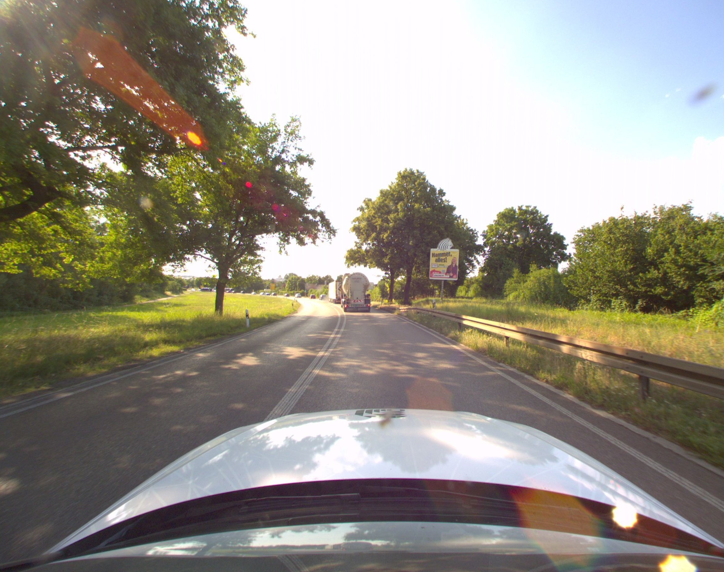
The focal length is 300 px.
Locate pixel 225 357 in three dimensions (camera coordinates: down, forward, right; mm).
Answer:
(1827, 8025, -3507)

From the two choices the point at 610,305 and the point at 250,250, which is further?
the point at 250,250

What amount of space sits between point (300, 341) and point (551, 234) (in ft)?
165

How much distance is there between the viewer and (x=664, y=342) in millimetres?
5390

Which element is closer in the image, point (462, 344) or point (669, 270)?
point (462, 344)

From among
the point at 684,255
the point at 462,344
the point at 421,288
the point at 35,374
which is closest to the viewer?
the point at 35,374

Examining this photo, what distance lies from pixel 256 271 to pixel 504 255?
39.5 m

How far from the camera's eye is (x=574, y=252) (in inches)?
812

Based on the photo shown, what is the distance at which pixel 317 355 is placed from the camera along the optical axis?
791cm

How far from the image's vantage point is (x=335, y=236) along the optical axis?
2730 centimetres

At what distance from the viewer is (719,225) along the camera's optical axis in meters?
13.3

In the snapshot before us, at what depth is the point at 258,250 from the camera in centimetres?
2466

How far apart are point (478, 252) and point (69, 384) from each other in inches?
2222

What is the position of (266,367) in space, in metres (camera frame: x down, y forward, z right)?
(1.76, 6.73, -2.07)

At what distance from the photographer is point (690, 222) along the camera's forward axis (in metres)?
15.4

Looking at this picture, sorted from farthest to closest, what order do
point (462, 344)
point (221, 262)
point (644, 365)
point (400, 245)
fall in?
1. point (400, 245)
2. point (221, 262)
3. point (462, 344)
4. point (644, 365)

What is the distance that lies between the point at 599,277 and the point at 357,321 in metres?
15.2

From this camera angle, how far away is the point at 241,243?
23024 mm

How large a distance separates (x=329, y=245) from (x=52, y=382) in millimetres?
22510

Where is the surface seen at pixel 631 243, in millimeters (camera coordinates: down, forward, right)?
(-2376, 16509, 15163)

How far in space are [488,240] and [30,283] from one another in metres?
61.0

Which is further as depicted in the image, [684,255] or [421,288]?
[421,288]

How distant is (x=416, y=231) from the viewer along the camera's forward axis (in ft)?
92.5
